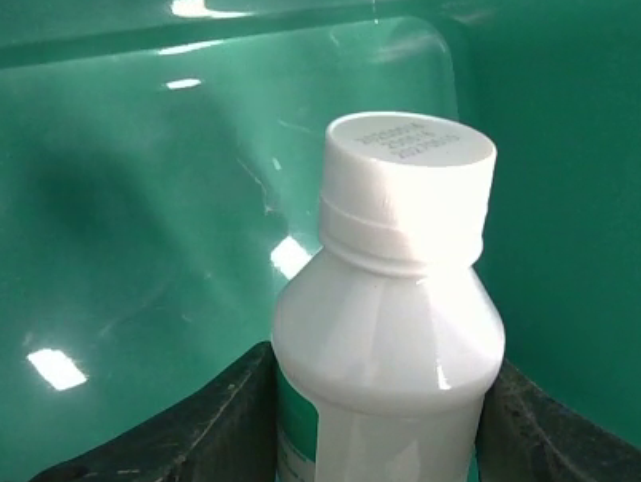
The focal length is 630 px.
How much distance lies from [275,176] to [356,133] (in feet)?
0.35

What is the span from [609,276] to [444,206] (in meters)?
0.11

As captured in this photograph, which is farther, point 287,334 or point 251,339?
point 251,339

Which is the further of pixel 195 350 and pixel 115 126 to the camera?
pixel 195 350

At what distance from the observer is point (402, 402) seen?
4.01 inches

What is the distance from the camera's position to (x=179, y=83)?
0.20 m

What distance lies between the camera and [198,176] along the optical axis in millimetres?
203

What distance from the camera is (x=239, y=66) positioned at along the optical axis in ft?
0.66

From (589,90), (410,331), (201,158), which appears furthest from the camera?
(201,158)

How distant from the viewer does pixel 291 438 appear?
119mm

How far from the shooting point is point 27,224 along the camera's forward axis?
19.0 centimetres

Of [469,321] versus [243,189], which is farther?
[243,189]

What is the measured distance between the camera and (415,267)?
101mm

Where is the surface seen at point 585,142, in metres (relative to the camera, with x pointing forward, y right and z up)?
(0.179, 0.078, 0.029)

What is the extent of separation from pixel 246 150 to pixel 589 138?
0.346 feet

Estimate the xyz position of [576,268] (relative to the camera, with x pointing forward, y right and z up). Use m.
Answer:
(0.193, 0.082, -0.009)

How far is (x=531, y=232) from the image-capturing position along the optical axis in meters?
0.21

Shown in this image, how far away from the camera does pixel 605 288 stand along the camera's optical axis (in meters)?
0.18

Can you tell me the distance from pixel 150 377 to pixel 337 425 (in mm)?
119

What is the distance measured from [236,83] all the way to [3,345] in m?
0.11

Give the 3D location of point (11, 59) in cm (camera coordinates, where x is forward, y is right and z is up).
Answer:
(18.0, -8.3, 4.8)

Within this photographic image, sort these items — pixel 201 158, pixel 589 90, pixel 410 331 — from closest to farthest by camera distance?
pixel 410 331 < pixel 589 90 < pixel 201 158

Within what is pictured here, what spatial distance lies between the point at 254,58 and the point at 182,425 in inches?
5.29
